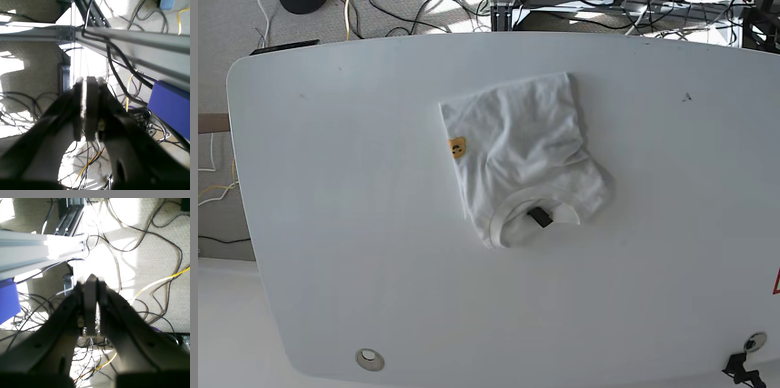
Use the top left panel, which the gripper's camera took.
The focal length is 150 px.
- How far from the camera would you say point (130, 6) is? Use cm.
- 75.0 centimeters
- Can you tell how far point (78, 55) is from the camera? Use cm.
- 65.5 centimeters
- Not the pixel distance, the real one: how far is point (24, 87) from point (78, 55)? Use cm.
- 26.8 centimeters
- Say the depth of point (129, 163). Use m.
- 0.068 meters
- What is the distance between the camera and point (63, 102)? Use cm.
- 9.2 centimeters
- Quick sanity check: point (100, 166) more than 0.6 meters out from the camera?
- Yes
